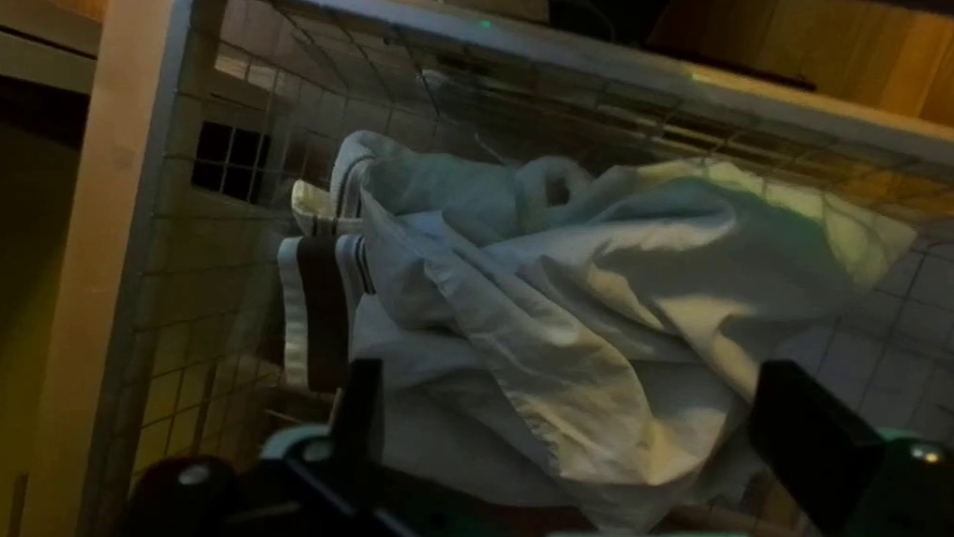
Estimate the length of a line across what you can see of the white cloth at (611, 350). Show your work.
Actual size ≈ 22.4 cm
Endpoints: (597, 523), (626, 167)
Apparent size = √((626 - 597)² + (523 - 167)²) = 357 px
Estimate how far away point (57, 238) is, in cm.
85.6
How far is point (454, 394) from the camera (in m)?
0.441
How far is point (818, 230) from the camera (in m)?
0.372
